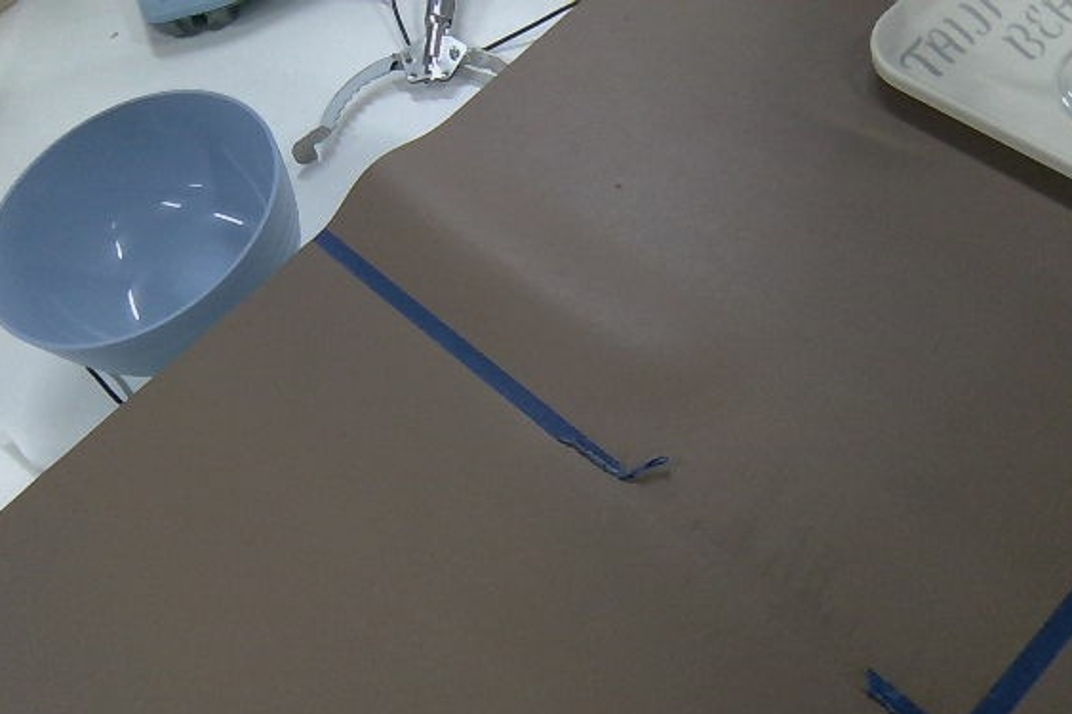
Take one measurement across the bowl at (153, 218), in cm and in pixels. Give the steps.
Actual span ≈ 18.8 cm
Opposite edges: (16, 334), (264, 123)
Apparent span = sqrt((264 - 16)^2 + (334 - 123)^2) = 326 px
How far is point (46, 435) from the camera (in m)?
0.575
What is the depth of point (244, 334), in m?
0.469
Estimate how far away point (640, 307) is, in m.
0.428
